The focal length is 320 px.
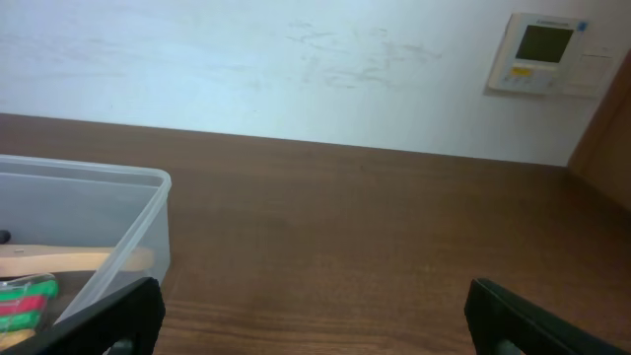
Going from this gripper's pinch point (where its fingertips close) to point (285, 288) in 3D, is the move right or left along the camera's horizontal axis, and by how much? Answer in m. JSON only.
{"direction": "left", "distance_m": 0.026}

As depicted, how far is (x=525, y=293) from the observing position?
1.115 ft

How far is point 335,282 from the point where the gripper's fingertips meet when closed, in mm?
244

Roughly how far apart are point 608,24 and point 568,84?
10.0 cm

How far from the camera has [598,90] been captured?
57.8 centimetres

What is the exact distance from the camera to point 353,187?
0.497 metres

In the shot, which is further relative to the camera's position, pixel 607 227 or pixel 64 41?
pixel 64 41

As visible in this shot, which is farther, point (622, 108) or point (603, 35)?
point (622, 108)

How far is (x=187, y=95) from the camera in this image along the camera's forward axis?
585mm

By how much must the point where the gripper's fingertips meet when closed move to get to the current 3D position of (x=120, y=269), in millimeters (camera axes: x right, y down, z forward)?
(-120, 24, 104)

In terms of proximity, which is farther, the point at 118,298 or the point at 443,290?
the point at 443,290

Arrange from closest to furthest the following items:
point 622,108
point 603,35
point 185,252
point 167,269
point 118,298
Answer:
point 118,298 → point 167,269 → point 185,252 → point 603,35 → point 622,108

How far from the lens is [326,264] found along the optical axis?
0.346 m

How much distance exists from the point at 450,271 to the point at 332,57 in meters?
0.390

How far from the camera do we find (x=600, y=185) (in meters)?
0.591

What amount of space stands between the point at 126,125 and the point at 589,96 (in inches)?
34.15

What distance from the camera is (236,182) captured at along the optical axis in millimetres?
472

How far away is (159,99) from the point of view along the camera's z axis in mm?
588

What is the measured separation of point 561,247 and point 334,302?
329 millimetres

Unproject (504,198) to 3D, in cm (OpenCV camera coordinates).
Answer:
(31.2, 3.6, 51.7)

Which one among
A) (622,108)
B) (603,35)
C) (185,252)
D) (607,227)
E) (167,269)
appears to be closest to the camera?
(167,269)

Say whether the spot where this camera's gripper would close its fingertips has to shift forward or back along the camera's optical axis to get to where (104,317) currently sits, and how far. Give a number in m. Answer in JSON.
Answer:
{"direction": "back", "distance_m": 0.024}

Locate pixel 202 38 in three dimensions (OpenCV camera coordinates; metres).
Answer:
(-0.187, -0.233, 0.540)

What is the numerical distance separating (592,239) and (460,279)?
248mm

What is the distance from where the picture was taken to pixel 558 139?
632 mm

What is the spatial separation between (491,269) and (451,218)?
0.319 feet

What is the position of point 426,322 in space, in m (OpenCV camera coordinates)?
(0.106, 0.136, 0.295)
